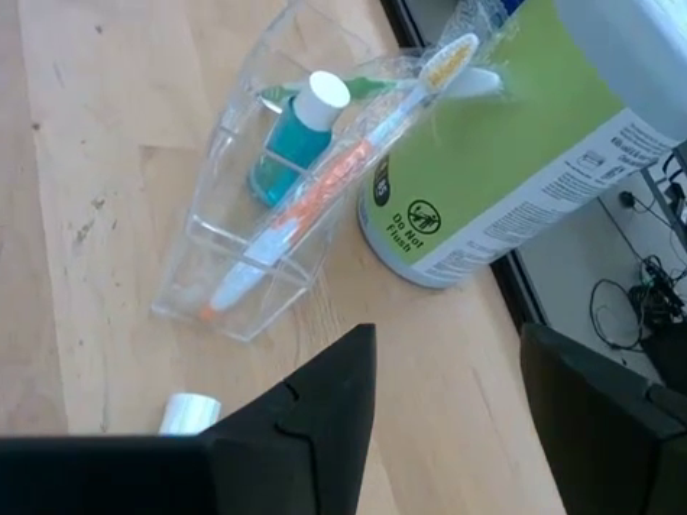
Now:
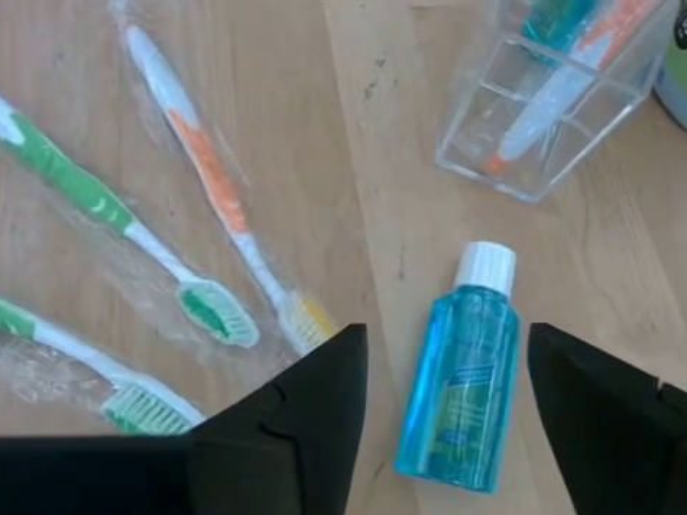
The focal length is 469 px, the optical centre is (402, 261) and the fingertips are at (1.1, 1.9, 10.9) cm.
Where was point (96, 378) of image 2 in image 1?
out of view
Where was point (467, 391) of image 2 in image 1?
out of view
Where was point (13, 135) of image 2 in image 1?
out of view
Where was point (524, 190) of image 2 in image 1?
[238, 331]
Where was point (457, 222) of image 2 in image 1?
[170, 366]
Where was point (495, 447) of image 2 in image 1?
out of view
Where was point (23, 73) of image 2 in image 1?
out of view
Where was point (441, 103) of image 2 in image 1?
[164, 245]
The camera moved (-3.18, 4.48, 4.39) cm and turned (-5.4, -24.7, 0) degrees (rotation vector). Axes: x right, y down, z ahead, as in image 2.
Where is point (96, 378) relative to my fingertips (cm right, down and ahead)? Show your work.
In image 1: out of view, so can't triangulate
Depth by eye ~ 15.4 cm
Right of the camera ~ -10.2 cm
Down from the camera ~ 3.9 cm
Offset = (right, down, depth) - fingertips = (-10.2, 3.9, 15.4) - (1.1, 1.9, 10.9) = (-11.3, 2.0, 4.5) cm
If I closed now, would that point be between the fingertips? no
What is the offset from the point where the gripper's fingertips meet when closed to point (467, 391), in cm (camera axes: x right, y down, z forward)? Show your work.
In image 1: out of view, so can't triangulate
Depth by eye ~ 15.9 cm
Right of the camera = (x - centre x) * depth / focal length = (467 - 402) * 15.9 / 469 = 2.2 cm
Down from the camera = (y - centre y) * depth / focal length = (391 - 261) * 15.9 / 469 = 4.4 cm
Offset = (right, down, depth) - fingertips = (2.2, 4.4, 15.9) - (1.1, 1.9, 10.9) = (1.1, 2.5, 5.0) cm
If I closed now, would that point be between the fingertips? no
